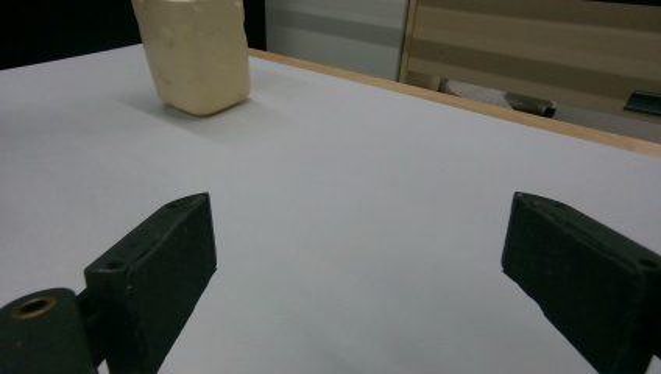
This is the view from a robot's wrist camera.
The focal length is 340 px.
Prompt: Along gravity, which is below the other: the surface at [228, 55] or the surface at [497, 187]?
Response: surface at [497, 187]

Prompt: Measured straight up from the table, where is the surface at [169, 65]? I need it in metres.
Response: 0.051

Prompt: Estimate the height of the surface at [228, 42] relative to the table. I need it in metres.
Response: 0.069

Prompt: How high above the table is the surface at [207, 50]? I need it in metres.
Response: 0.066

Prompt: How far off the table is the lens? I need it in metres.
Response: 0.149

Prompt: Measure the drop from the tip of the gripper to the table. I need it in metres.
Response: 0.079

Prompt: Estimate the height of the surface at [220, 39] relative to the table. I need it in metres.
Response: 0.073

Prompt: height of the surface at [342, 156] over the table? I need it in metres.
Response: 0.000

